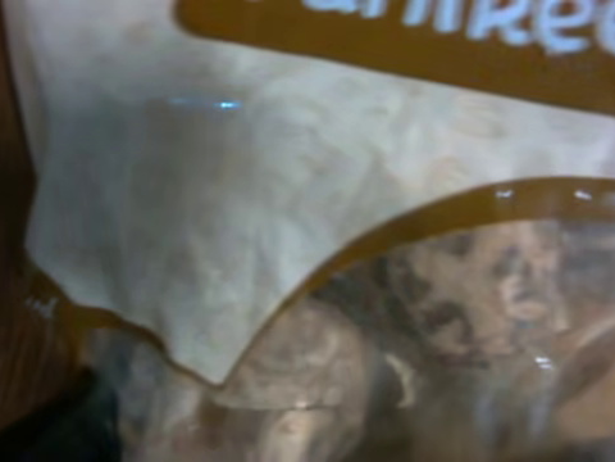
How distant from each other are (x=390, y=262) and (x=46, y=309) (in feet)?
0.257

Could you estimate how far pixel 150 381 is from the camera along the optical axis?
0.308 feet

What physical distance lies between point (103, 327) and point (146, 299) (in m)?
0.012

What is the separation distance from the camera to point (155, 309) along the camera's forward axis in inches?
3.64

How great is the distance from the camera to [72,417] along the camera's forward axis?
0.068m

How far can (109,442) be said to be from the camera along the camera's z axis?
0.080 metres

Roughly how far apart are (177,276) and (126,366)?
0.024 metres

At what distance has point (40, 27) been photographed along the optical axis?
79 millimetres

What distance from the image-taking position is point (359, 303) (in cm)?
9.6

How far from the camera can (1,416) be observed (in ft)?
0.323

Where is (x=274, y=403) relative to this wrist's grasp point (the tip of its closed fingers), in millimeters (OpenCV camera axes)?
(-6, 5, 1)

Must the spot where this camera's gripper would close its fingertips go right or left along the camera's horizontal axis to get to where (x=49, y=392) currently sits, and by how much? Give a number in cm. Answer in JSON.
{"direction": "left", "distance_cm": 5.9}

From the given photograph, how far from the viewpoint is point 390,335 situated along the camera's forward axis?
0.312 feet

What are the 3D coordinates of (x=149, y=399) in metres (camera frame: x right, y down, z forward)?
(-0.036, 0.038, 0.093)

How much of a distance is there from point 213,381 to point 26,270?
0.048 m

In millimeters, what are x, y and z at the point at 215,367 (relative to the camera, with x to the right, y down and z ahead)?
(-21, 31, 95)

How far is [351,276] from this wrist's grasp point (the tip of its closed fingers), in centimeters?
2.7

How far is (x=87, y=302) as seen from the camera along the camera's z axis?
9.2cm

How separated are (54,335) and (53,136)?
45 millimetres

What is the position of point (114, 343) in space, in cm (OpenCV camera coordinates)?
(-4.4, 2.6, 9.4)
